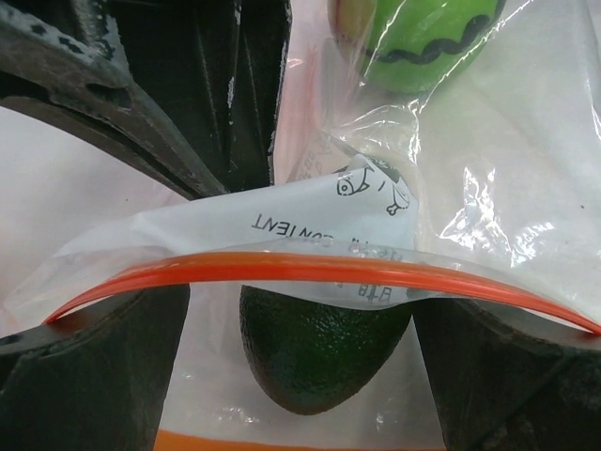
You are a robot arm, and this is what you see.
> Sweeping upward from the bottom border of the picture, would the light green fruit at (406, 44) be reached after the dark green avocado?
Yes.
> Sliding the dark green avocado away from the light green fruit at (406, 44)? Push it right or left, as the camera sees it?
Left.
> With scissors working up from the picture's bottom, which of the light green fruit at (406, 44) or the dark green avocado do they reach first?
The dark green avocado.
> Looking at this photo, which side of the dark green avocado holds the light green fruit at (406, 44), left or right?
Right.
